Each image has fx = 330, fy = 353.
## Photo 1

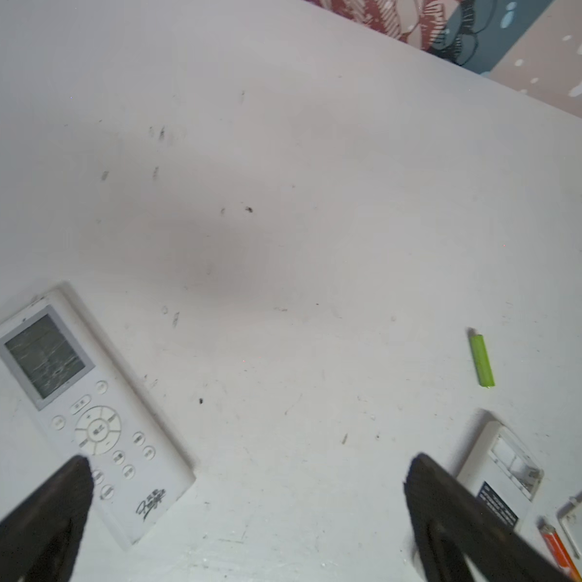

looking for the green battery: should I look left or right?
right

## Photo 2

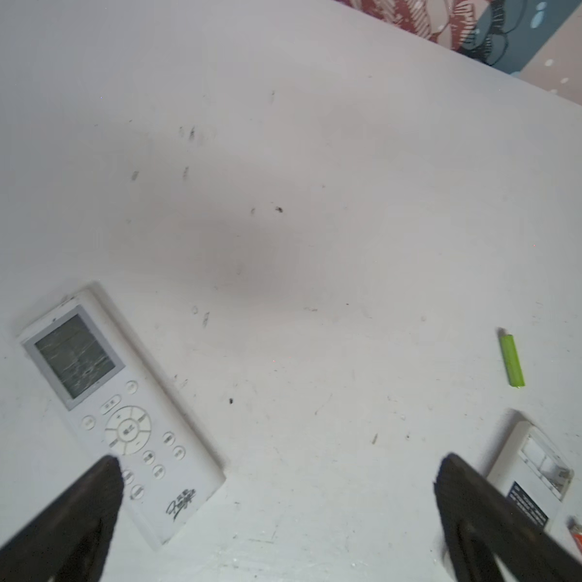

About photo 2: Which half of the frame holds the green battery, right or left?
right

